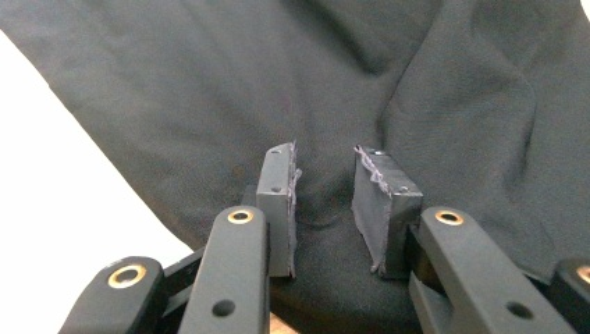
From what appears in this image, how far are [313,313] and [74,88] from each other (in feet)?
0.517

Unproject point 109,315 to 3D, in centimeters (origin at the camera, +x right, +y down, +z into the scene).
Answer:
(-3.0, 2.4, 4.8)

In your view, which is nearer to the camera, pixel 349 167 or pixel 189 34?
pixel 349 167

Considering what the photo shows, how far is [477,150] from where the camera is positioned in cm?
13.1

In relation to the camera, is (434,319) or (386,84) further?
(386,84)

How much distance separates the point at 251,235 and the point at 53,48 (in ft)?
0.593

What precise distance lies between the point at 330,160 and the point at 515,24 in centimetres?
14.3

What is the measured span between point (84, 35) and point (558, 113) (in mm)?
257

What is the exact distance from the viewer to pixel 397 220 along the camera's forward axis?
0.256ft

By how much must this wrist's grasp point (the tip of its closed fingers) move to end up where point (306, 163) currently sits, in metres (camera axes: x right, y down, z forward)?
(-0.005, -0.004, 0.021)

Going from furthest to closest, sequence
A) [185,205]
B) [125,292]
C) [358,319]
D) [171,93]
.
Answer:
[171,93], [185,205], [358,319], [125,292]

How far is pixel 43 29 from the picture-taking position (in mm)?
175

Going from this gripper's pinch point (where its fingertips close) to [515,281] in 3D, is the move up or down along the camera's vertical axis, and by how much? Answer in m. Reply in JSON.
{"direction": "down", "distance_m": 0.018}

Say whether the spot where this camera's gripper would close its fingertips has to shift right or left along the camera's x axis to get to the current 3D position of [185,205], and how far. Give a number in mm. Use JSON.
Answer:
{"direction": "left", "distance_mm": 51}

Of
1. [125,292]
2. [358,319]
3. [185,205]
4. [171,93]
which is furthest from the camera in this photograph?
[171,93]

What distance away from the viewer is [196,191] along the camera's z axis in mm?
118

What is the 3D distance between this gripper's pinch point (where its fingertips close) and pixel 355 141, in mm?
37

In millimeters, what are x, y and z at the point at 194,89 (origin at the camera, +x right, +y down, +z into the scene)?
(-52, -40, 155)

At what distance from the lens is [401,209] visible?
7.7 centimetres

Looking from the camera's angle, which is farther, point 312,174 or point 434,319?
point 312,174

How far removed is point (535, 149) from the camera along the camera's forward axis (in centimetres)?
13.7

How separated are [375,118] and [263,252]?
109 millimetres

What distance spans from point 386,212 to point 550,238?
0.072 metres

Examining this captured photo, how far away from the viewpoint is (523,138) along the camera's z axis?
13.6 cm

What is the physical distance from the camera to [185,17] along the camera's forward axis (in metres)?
0.177

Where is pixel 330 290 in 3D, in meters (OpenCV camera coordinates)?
(0.011, 0.038, 0.093)

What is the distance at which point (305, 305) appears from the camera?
0.305ft
